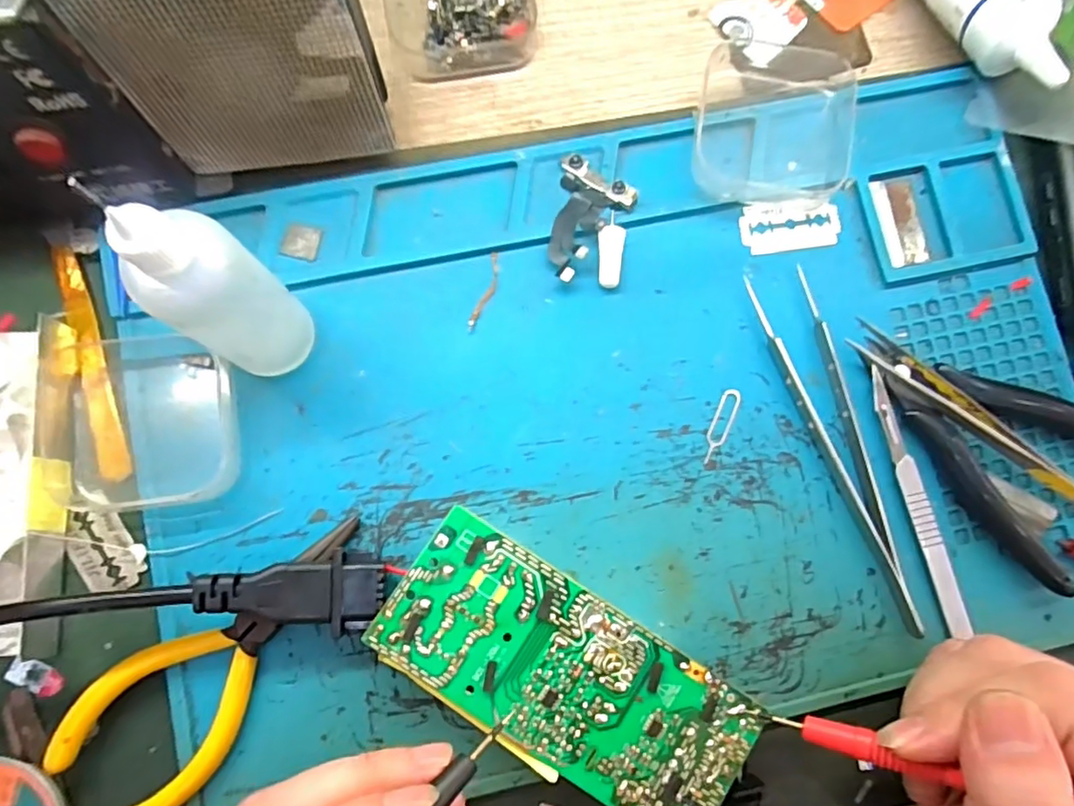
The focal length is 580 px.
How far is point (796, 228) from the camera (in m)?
0.245
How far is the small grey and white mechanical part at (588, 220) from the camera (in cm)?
24.0
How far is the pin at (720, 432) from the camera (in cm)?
23.7
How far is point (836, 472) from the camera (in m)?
0.230
